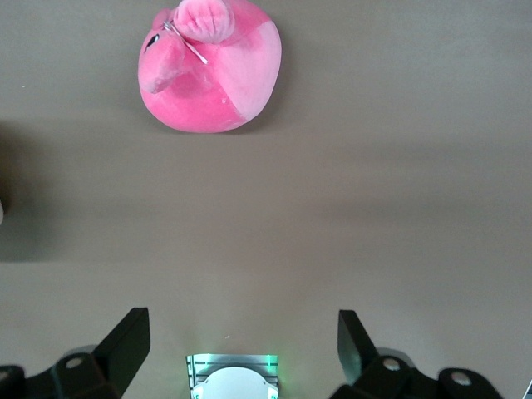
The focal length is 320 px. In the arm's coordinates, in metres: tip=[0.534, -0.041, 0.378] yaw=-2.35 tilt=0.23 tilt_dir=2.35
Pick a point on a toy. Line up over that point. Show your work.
Toy: at (209, 65)
Going straight down, the gripper lands at: (258, 157)
Offset right in the image ~ -0.045 m
Offset up in the image ~ 0.131 m
Image right, in the arm's axes = (cos(yaw), sin(yaw)) = (cos(-2.35), sin(-2.35)) = (-0.703, -0.711)
Image up, in the arm's axes = (-sin(yaw), cos(yaw)) = (0.711, -0.703)
Move = offset right * image right + offset up * image up = -0.045 * (-0.703, -0.711) + 0.131 * (0.711, -0.703) = (0.125, -0.060) m
Target = tip + move = (0.534, -0.041) + (0.125, -0.060) = (0.659, -0.101) m
Distance to move = sqrt(0.125**2 + (-0.060)**2) = 0.139 m
Lined up to begin with (within 0.02 m)? 0.139 >= 0.02, so no
